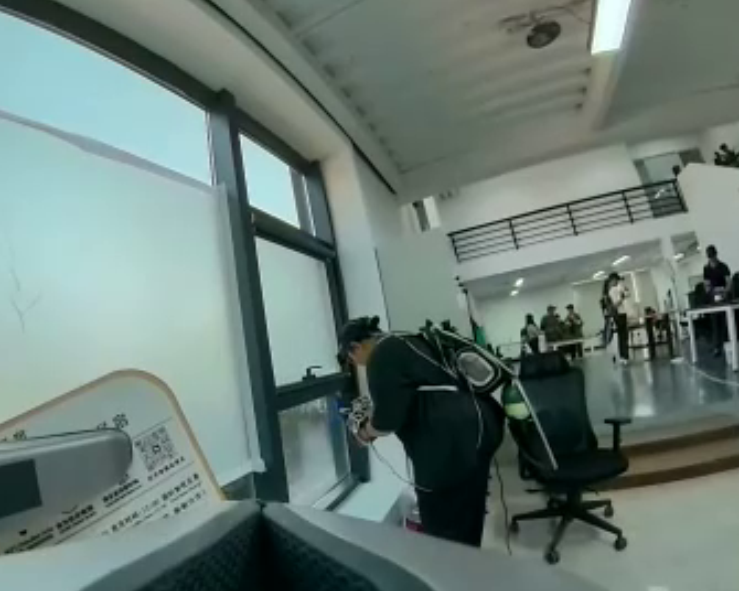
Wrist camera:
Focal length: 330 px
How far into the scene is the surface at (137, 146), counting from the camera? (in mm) 1019 mm or so.
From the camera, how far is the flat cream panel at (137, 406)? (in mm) 124 mm.
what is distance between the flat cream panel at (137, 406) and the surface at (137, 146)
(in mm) The distance is about 1321 mm.
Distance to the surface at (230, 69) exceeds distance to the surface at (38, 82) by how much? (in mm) Around 706 mm, I think.
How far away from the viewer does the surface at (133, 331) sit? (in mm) Somewhere near 822 mm.
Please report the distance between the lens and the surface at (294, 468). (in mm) I'd say 1480 mm.
